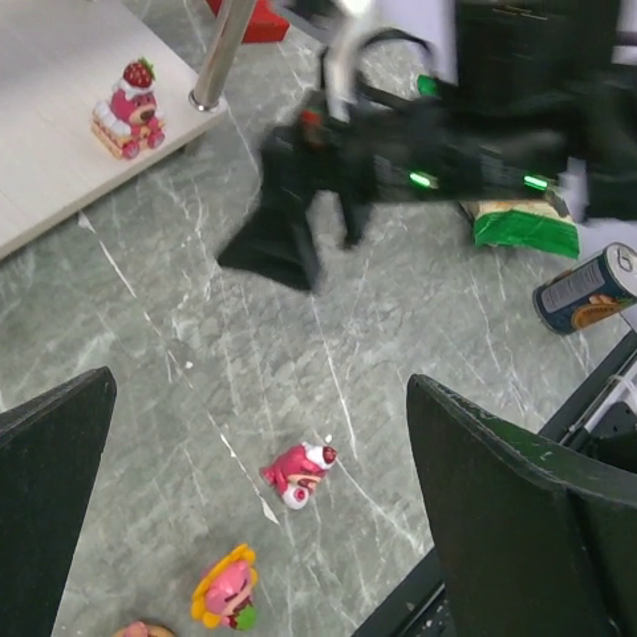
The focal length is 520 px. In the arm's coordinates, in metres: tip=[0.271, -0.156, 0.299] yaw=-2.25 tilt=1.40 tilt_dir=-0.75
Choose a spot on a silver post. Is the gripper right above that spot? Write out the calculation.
Silver post: at (228, 43)
Going straight down, the gripper lands at: (127, 517)
Error right in the picture: about 0.010 m
Error up in the picture: about 0.357 m
Picture right, in the arm's axes = (cos(yaw), sin(yaw)) = (cos(-2.25), sin(-2.25)) = (-0.628, -0.778)
Picture up, in the arm's axes = (-sin(yaw), cos(yaw)) = (0.778, -0.628)
Move = error right * picture right + error up * picture up = 0.010 * (-0.628, -0.778) + 0.357 * (0.778, -0.628) = (0.271, -0.232) m
New position = tip + move = (0.271, -0.156) + (0.271, -0.232) = (0.542, -0.388) m
Distance to move = sqrt(0.271^2 + (-0.232)^2) = 0.357 m
Lined up (within 0.02 m)? 0.357 >= 0.02, so no
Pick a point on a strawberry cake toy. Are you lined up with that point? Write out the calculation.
Strawberry cake toy: at (128, 125)
Going straight down, the gripper lands at: (127, 517)
Error right in the picture: about -0.054 m
Error up in the picture: about 0.277 m
Picture right, in the arm's axes = (cos(yaw), sin(yaw)) = (cos(-2.25), sin(-2.25)) = (-0.628, -0.778)
Picture up, in the arm's axes = (-sin(yaw), cos(yaw)) = (0.778, -0.628)
Move = error right * picture right + error up * picture up = -0.054 * (-0.628, -0.778) + 0.277 * (0.778, -0.628) = (0.249, -0.132) m
New position = tip + move = (0.271, -0.156) + (0.249, -0.132) = (0.520, -0.288) m
Distance to move = sqrt(0.249^2 + (-0.132)^2) = 0.282 m
Lined up (within 0.02 m)? 0.282 >= 0.02, so no
